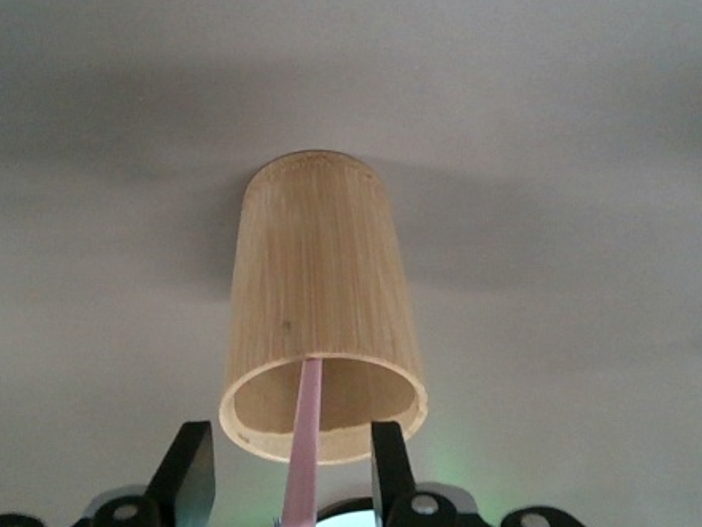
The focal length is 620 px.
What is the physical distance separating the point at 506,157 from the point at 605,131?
50 mm

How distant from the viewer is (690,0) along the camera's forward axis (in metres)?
0.26

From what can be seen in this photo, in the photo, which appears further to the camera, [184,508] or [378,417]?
[378,417]

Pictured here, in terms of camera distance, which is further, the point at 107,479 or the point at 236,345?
the point at 107,479

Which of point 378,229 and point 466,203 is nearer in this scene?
point 378,229

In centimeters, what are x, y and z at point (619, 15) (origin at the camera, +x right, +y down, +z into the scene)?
(11.8, -10.9, 26.6)

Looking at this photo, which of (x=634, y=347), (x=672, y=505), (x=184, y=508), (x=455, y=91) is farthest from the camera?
(x=672, y=505)

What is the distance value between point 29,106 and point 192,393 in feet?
0.79

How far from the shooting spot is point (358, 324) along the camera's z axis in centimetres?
22.9

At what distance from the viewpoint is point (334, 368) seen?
0.982ft

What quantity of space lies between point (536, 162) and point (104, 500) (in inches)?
10.36

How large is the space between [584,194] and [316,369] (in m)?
0.20

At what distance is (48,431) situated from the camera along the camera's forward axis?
1.559ft

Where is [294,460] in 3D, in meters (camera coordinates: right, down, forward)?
(-0.015, 0.052, 0.167)

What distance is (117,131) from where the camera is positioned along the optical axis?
29.3cm

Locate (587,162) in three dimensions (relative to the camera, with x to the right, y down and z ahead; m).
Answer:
(0.123, -0.053, 0.322)

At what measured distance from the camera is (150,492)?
4.93 inches

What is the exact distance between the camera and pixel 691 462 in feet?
1.82

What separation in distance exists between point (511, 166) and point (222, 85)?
0.15 meters

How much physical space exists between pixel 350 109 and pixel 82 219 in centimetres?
15.9

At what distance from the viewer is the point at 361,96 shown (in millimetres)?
288

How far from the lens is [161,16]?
0.26m

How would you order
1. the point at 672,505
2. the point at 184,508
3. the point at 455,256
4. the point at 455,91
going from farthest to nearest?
the point at 672,505 > the point at 455,256 > the point at 455,91 > the point at 184,508
